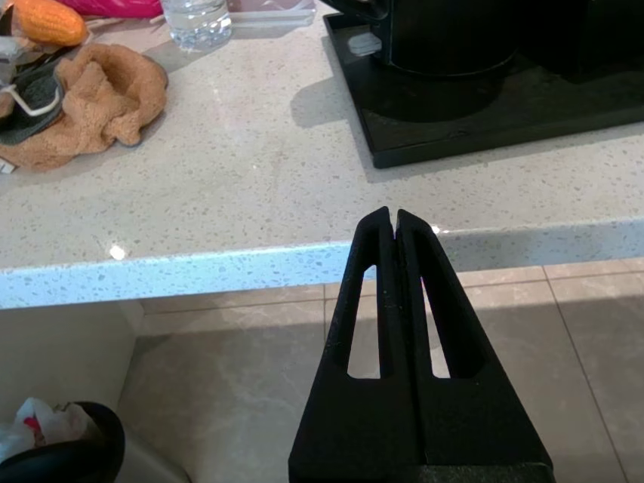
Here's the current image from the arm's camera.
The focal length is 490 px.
Is the separation between the spot at (146, 51) and the camera under 30cm? no
Find the speckled stone counter and give the pixel. (230, 194)
Is the spot at (446, 231) in excess of 60cm from the lens? no
